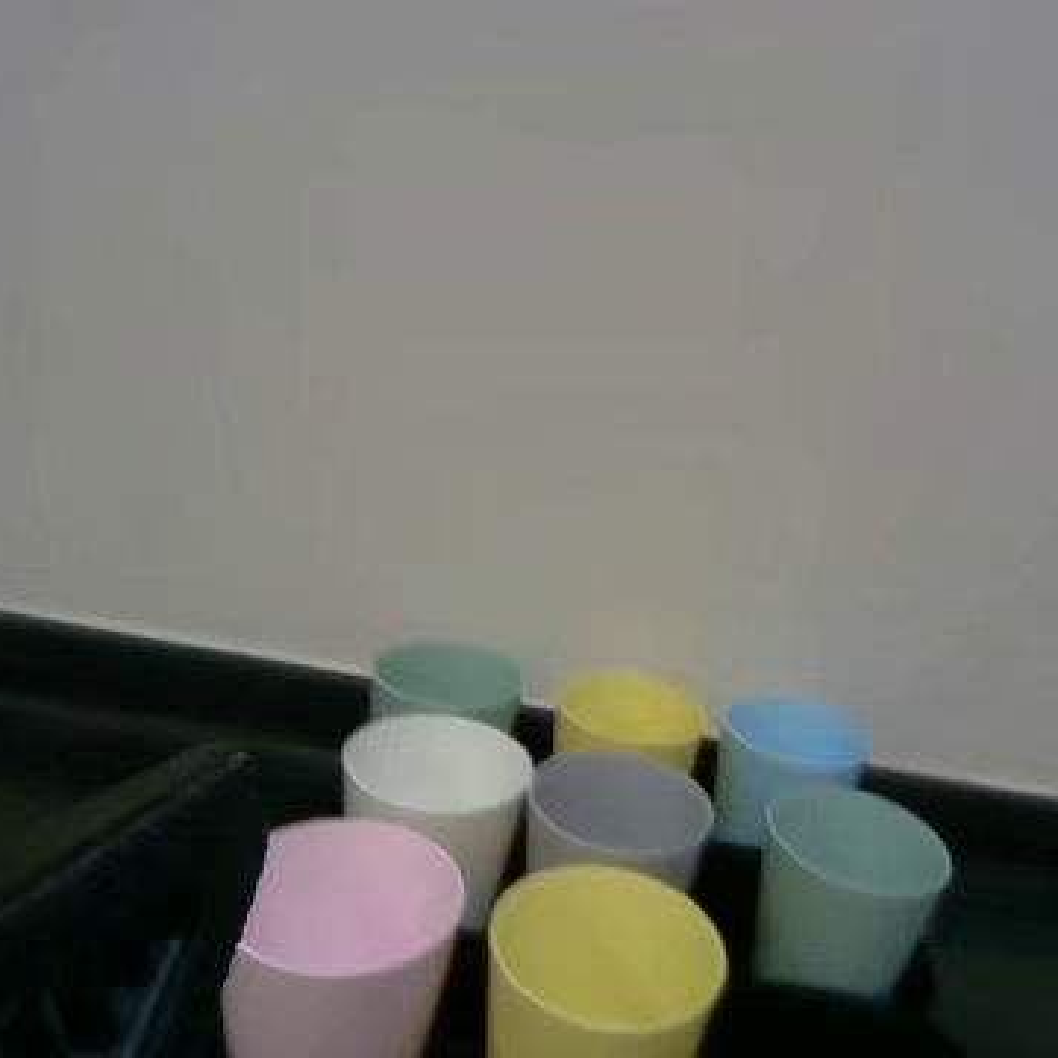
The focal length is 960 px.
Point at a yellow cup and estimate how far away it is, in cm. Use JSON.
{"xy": [609, 968], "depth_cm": 32.6}
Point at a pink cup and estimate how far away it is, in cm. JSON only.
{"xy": [348, 938], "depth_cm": 32.6}
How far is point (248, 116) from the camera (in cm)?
45.4
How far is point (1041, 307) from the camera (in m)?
0.475
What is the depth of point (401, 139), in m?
0.456
